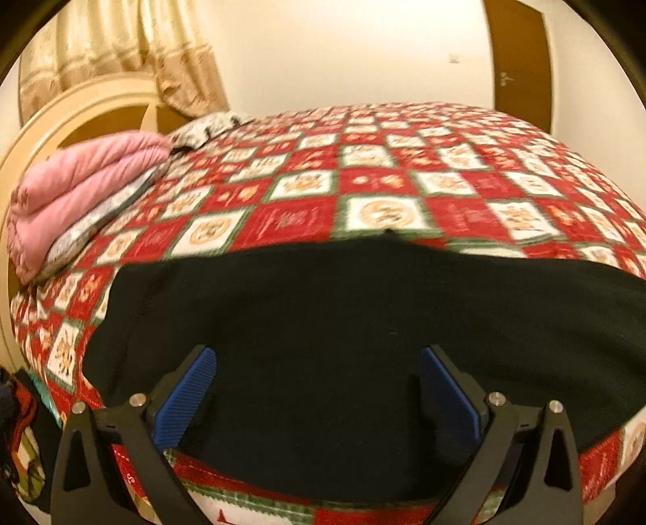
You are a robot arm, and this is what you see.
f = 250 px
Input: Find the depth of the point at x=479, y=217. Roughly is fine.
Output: 215 millimetres
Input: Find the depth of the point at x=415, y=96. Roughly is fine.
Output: 1642 millimetres
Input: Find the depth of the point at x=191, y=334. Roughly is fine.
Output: 144 millimetres
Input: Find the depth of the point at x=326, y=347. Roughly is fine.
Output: 132 millimetres
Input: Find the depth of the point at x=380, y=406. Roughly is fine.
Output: 106 millimetres
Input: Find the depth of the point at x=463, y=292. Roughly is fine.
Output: 136 millimetres
